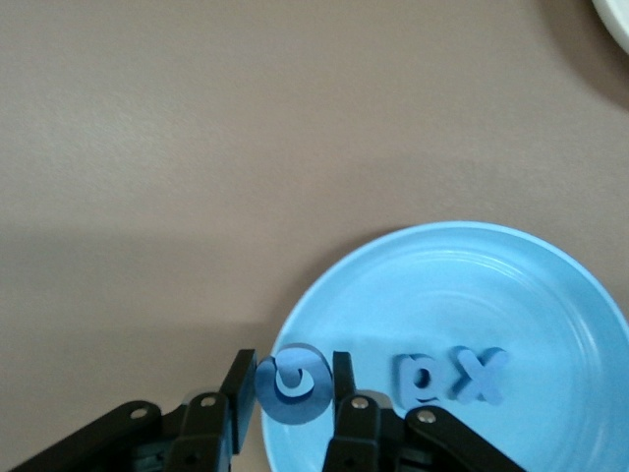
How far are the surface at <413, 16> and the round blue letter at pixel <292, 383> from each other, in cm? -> around 20.1 centimetres
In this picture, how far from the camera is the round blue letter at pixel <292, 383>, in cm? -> around 15.0 centimetres
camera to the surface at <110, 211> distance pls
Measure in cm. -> around 21.4 centimetres
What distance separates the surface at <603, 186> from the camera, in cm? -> around 21.6 centimetres
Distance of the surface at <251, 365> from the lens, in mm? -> around 148 millimetres
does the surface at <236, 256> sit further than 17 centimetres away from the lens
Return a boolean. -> true
